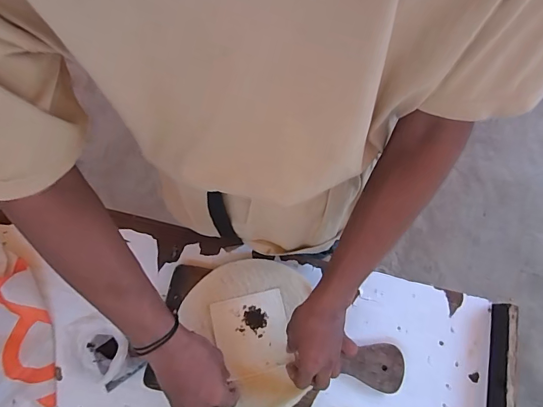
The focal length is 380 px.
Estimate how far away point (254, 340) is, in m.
0.532
